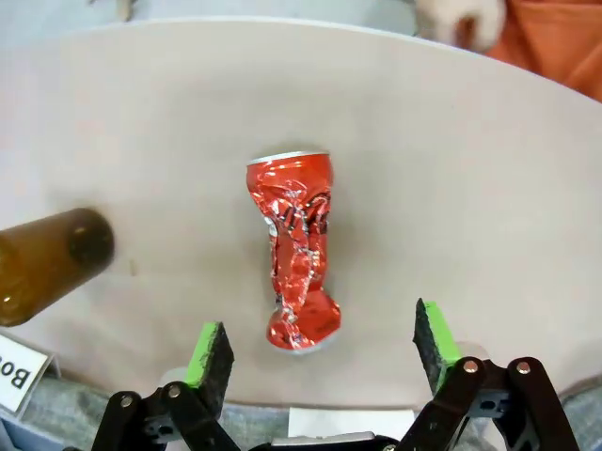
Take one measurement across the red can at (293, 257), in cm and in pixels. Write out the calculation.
True size ≈ 11.3 cm
Edges: (288, 153), (299, 349)
Size in pixels = √((299 − 288)² + (349 − 153)²) = 196 px
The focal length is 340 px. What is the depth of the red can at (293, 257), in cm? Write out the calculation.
Distance = focal length × true size / size in pixels = 340 × 11.3 / 196 = 19.6 cm
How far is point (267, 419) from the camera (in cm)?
25.4
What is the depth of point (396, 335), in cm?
25.1
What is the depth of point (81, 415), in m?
0.220
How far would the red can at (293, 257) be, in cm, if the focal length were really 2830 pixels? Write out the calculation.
Distance = focal length × true size / size in pixels = 2830 × 11.3 / 196 = 163.2 cm
